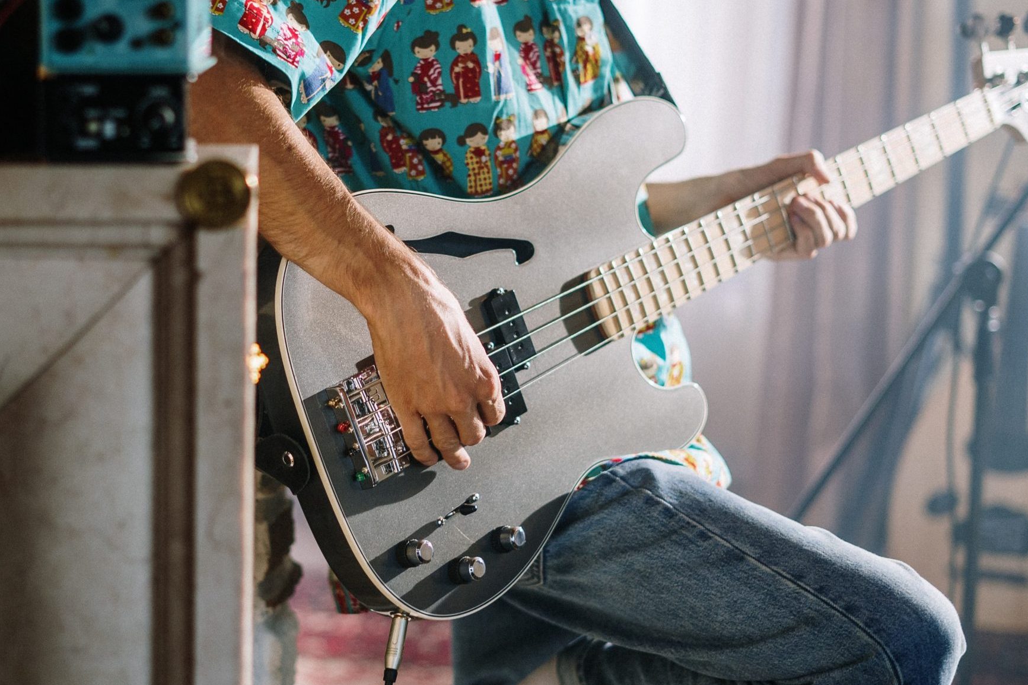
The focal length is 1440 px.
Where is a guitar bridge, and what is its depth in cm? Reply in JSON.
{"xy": [369, 427], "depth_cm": 106.9}
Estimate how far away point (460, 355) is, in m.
1.050
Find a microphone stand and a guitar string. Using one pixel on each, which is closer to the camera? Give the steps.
Microphone stand: at (944, 309), depth ≈ 172.8 cm
Guitar string: at (689, 242), depth ≈ 129.1 cm
Compare the depths: 129.1 < 172.8
Closer: guitar string
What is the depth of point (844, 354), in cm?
240.7
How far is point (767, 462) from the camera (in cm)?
242.5
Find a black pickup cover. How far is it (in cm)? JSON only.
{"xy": [507, 349], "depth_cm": 113.8}
